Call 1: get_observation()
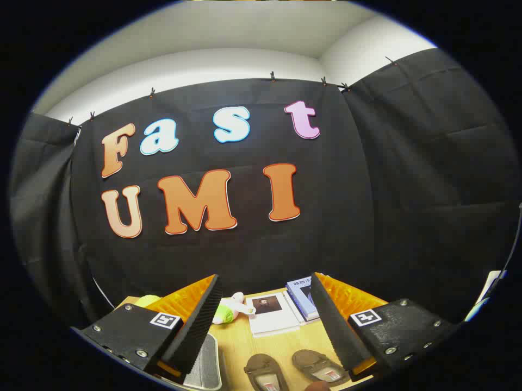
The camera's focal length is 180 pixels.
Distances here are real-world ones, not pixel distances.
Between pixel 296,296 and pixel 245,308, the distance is 182 mm.
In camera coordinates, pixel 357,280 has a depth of 869 mm.
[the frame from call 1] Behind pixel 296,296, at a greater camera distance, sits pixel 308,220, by 361 mm.
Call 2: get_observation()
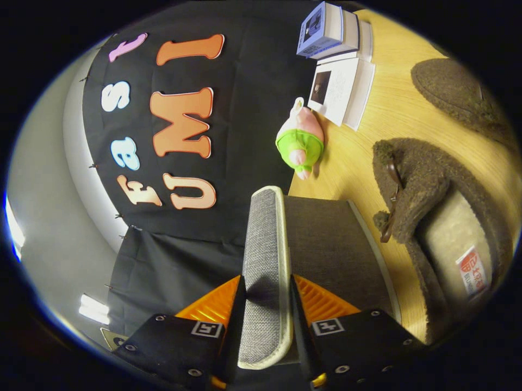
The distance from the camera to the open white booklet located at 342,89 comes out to 246 mm.
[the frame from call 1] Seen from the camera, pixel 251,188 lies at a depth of 838 mm.
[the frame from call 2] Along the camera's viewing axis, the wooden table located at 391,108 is 166 mm out.
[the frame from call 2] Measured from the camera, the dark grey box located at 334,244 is 195 mm away.
